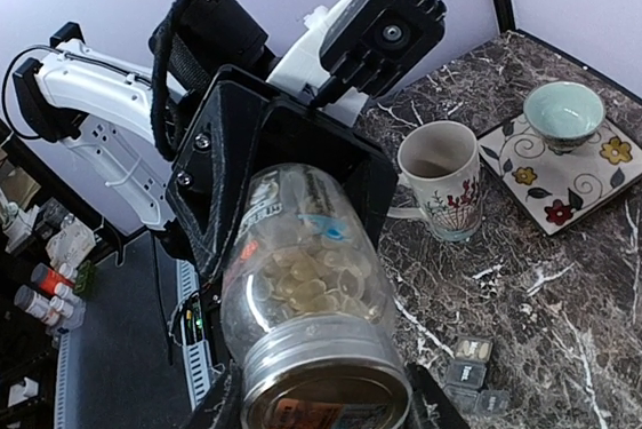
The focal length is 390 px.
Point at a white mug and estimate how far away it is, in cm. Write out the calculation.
Pixel: (439, 161)
Opposite edges: (432, 230), (449, 121)
Span in the image = sqrt((449 - 432)^2 + (230 - 121)^2) = 110 px
Actual span ≈ 13.8 cm
Depth = focal length * actual span / span in the image = 390 * 13.8 / 110 = 48.9 cm
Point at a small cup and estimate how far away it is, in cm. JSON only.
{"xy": [563, 111], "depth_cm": 48.9}
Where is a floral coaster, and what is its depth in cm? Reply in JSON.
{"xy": [558, 188], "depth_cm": 46.1}
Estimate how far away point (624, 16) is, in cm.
45.2
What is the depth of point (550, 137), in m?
0.46
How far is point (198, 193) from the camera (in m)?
0.17
